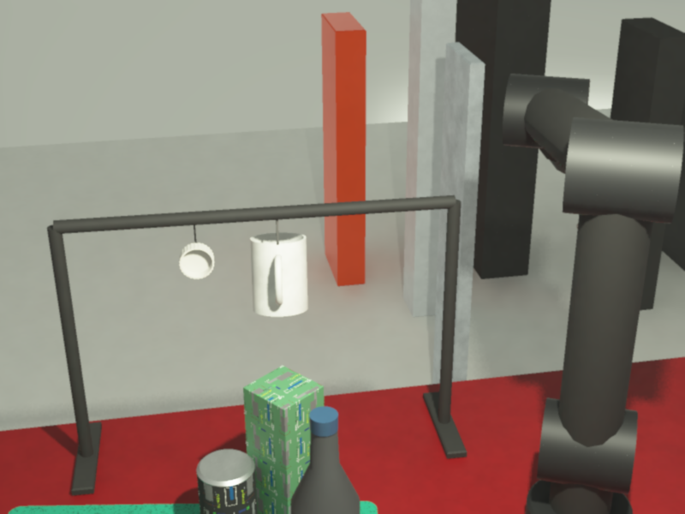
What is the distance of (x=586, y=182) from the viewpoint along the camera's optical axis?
1031 mm

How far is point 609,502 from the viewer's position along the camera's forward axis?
1280 millimetres

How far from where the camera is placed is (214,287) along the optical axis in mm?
3903

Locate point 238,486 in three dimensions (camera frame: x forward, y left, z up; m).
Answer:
(1.241, 0.130, -0.286)

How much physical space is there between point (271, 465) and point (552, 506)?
373mm

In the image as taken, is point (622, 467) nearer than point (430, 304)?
Yes

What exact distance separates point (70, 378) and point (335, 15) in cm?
255.5

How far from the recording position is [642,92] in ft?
11.18

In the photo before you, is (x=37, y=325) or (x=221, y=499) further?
(x=37, y=325)

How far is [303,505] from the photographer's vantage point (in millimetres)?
1059

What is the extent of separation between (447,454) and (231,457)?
0.34 meters

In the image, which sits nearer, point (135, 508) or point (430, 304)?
point (135, 508)

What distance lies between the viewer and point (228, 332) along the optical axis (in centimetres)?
358.5

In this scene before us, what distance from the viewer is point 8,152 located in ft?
17.45

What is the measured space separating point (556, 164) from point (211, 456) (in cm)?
67.2

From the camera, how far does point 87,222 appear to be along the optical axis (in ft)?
4.23

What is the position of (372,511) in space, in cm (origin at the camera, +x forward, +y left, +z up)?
(134.9, -4.1, -34.6)

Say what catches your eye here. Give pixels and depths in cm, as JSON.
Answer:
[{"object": "mug", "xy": [279, 274], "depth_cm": 132.5}]
